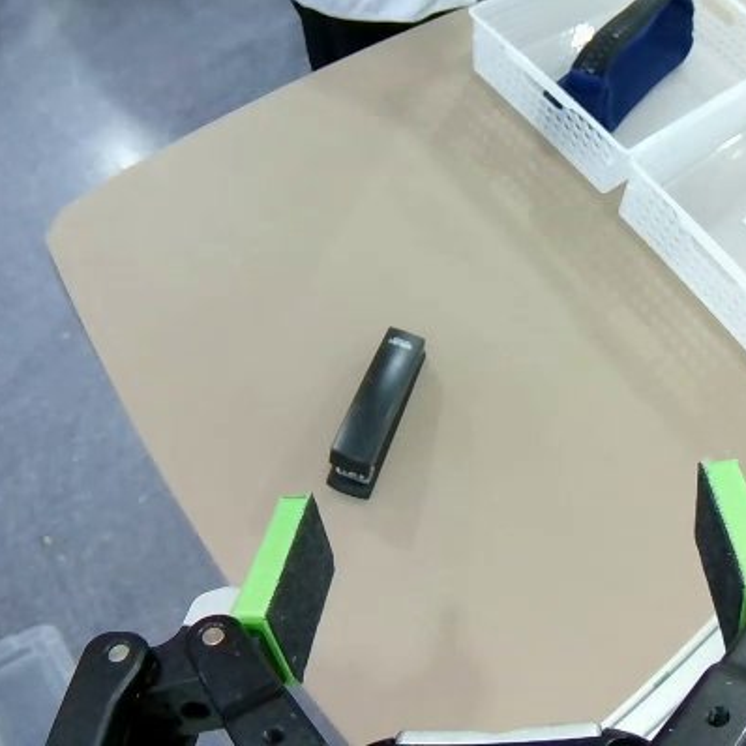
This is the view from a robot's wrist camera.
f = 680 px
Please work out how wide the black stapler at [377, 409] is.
3.5 centimeters
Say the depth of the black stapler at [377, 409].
44.6 centimeters
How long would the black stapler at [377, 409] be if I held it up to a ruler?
12.2 centimeters
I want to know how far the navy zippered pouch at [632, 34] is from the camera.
57.3 centimeters
